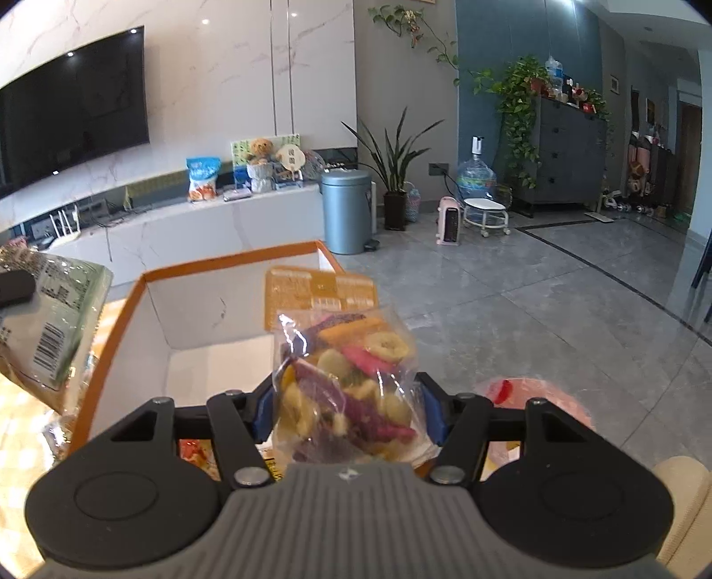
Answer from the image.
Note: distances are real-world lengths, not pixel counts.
range the point at (x=400, y=236) to the point at (x=550, y=320):
0.98 meters.
proximity winner the point at (x=550, y=320) vs the point at (x=315, y=173):
The point at (x=550, y=320).
the point at (x=261, y=294) vs the point at (x=400, y=236) nearer:
The point at (x=261, y=294).
the point at (x=433, y=271) depth (from camera):
1.46 meters.
camera-to-point at (x=121, y=73) distance:
1.07 meters.
the point at (x=261, y=294) ↔ the point at (x=121, y=73) distance:
1.70 meters.
